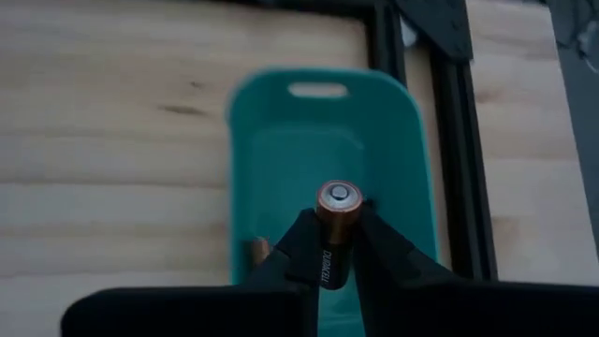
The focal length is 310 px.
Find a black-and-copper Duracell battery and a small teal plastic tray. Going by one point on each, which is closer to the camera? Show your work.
Black-and-copper Duracell battery: pixel (340, 196), depth ≈ 9.5 cm
Small teal plastic tray: pixel (311, 139), depth ≈ 21.1 cm
Compare the depths: 9.5 < 21.1
Answer: black-and-copper Duracell battery
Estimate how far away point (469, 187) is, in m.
0.215
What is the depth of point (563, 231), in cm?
24.4
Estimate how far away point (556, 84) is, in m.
0.274
